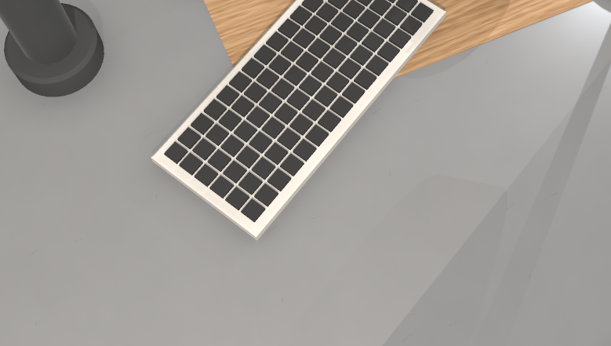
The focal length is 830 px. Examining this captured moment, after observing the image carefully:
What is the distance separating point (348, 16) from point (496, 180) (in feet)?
0.723

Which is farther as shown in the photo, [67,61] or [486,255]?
[67,61]

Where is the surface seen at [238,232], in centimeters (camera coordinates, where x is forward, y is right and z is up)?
(77.0, -6.2, -5.5)

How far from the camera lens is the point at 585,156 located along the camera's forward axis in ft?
2.585

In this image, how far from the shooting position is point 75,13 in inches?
32.58

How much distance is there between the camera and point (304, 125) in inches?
31.12

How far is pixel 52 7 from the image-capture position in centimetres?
75.1

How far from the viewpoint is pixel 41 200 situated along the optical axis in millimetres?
789

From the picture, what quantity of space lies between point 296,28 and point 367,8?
76 millimetres

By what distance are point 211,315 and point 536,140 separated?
1.140ft

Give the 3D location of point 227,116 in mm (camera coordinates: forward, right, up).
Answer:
(797, -74, 54)

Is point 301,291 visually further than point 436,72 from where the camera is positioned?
No

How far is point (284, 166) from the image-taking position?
0.775 m

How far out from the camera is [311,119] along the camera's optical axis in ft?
2.611

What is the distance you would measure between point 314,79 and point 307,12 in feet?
0.251

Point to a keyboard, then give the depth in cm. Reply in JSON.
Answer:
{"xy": [294, 100], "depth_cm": 80.1}

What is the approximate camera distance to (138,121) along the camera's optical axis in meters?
0.818

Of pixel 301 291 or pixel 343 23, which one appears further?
pixel 343 23
